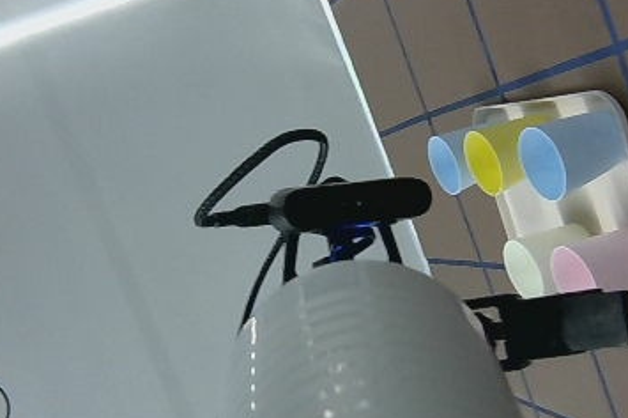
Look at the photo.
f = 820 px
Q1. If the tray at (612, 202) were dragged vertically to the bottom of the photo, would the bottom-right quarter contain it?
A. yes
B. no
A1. A.

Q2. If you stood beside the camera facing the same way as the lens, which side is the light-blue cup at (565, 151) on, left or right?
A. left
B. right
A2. B.

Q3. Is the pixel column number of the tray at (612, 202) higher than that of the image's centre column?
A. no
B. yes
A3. B.

